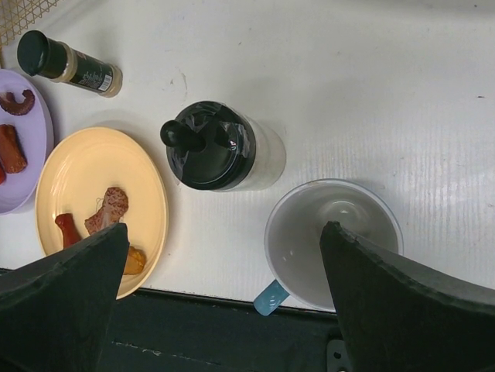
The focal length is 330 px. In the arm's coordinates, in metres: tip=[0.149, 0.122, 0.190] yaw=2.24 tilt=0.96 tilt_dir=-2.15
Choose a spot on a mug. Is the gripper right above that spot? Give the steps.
Mug: pixel (291, 265)
Going straight down, the gripper lands at: (273, 216)
Offset right in the picture ≈ 0.010 m
Offset up in the picture ≈ -0.033 m
Picture right, in the arm's axes = (cos(yaw), sin(yaw)) = (cos(2.24), sin(2.24)) = (-0.620, 0.784)
Picture up, in the arm's axes = (-sin(yaw), cos(yaw)) = (-0.784, -0.620)
Move = offset right * picture right + offset up * picture up = 0.010 * (-0.620, 0.784) + (-0.033) * (-0.784, -0.620) = (0.020, 0.028) m
New position = tip + move = (0.149, 0.122) + (0.020, 0.028) = (0.169, 0.150) m
Length of the move = sqrt(0.020^2 + 0.028^2) = 0.034 m
Lined up (within 0.02 m)? 0.034 >= 0.02, so no
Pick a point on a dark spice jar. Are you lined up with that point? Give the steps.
Dark spice jar: pixel (47, 58)
Going straight down, the gripper lands at: (273, 216)
Offset right in the picture ≈ -0.215 m
Offset up in the picture ≈ 0.139 m
Picture right, in the arm's axes = (cos(yaw), sin(yaw)) = (cos(2.24), sin(2.24)) = (-0.620, 0.784)
Picture up, in the arm's axes = (-sin(yaw), cos(yaw)) = (-0.784, -0.620)
Move = offset right * picture right + offset up * picture up = -0.215 * (-0.620, 0.784) + 0.139 * (-0.784, -0.620) = (0.024, -0.255) m
New position = tip + move = (0.149, 0.122) + (0.024, -0.255) = (0.173, -0.133) m
Length of the move = sqrt(0.024^2 + (-0.255)^2) = 0.256 m
Lined up (within 0.02 m)? 0.256 >= 0.02, so no
